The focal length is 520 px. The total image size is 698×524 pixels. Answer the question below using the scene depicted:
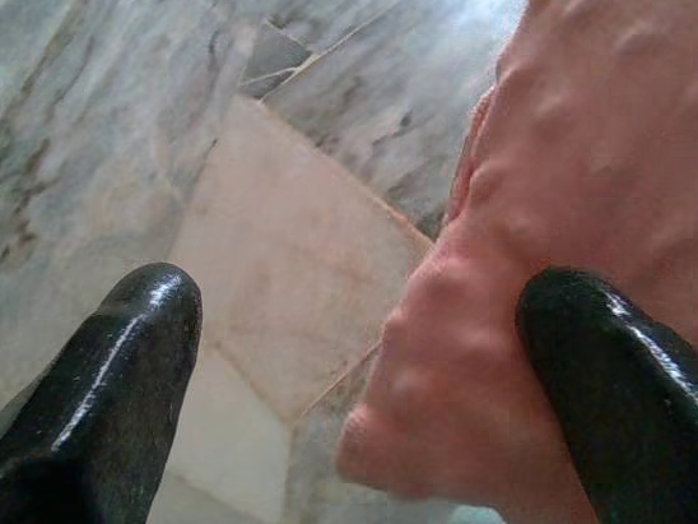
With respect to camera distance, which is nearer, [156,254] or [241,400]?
[241,400]

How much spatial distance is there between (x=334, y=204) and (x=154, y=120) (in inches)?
10.42

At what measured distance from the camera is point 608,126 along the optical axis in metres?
0.107

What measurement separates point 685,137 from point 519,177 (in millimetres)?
31

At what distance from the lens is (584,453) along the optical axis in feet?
0.274

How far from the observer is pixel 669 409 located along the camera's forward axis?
65 millimetres

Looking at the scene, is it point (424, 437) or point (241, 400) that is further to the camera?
point (241, 400)

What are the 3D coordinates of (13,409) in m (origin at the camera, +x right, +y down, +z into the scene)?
(-0.039, 0.017, 0.059)

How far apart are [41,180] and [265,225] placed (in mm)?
297

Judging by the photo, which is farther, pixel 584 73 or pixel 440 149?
pixel 440 149

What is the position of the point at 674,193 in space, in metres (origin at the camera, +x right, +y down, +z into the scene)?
(0.062, -0.013, 0.101)

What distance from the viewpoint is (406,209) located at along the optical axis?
1.667 ft

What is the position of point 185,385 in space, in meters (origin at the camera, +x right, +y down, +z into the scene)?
(-0.030, 0.023, 0.095)

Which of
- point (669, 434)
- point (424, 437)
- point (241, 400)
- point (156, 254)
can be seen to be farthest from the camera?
point (156, 254)

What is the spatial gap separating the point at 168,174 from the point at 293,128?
148 millimetres

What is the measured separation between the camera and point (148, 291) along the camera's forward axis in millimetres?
84

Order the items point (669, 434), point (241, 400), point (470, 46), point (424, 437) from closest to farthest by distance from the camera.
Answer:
point (669, 434), point (424, 437), point (241, 400), point (470, 46)

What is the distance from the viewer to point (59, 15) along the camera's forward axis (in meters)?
0.758

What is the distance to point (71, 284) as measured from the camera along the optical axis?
52.1cm

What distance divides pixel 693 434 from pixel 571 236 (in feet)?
0.167

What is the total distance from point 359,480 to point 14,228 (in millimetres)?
603

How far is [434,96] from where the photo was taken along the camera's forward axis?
572 millimetres

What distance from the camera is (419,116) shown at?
56.1 centimetres
